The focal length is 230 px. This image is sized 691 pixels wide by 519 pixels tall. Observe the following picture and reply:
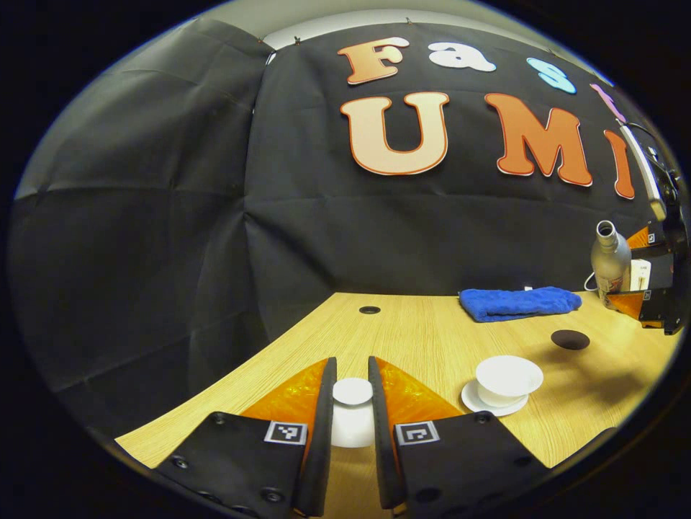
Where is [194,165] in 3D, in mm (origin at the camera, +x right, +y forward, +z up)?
(-397, 464, 283)

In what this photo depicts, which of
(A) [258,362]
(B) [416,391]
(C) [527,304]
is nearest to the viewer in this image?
(B) [416,391]

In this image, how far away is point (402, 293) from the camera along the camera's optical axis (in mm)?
684

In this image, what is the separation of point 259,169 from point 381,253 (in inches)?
19.49

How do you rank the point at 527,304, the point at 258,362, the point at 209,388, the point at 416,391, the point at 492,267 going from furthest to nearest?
the point at 492,267
the point at 527,304
the point at 258,362
the point at 209,388
the point at 416,391

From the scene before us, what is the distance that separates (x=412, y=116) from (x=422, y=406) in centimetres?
73.6

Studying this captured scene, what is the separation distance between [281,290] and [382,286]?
12.71 inches

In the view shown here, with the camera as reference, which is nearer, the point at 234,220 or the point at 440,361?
the point at 440,361

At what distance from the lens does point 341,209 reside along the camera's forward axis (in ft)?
2.16

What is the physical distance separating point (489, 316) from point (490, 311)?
1.4 cm

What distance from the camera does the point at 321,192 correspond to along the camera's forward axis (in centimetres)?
65.5

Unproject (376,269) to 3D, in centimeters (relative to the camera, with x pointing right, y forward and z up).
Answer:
(9.4, 68.4, -3.5)

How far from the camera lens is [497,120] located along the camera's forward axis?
0.44 metres

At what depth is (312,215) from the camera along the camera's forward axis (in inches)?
26.51

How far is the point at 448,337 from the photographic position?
40.1 centimetres

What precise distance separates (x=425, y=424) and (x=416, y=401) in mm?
26

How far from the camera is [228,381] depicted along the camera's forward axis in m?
0.26

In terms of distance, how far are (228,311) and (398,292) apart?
1.704ft

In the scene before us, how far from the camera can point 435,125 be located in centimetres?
51.7

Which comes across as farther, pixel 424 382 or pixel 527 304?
pixel 527 304

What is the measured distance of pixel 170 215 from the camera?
42.1 cm

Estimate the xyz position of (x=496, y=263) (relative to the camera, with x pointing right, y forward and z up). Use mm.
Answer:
(436, 565, -11)

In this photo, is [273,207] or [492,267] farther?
[273,207]
